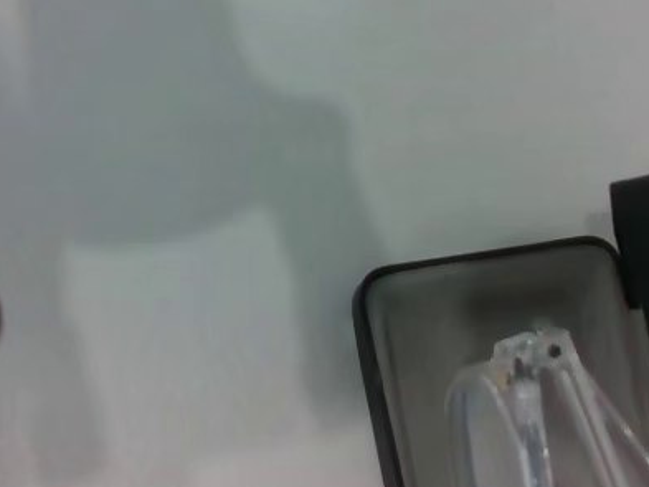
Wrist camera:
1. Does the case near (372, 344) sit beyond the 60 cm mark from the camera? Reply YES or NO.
NO
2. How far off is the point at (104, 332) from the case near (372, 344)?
6.2 cm
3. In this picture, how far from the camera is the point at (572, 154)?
26.1 cm
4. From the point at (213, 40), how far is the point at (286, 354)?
8.2 cm
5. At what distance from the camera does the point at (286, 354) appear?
23.6 cm
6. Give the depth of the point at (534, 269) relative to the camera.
24.5 cm
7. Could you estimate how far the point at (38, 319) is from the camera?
22.8 cm
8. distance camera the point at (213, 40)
25.3 cm
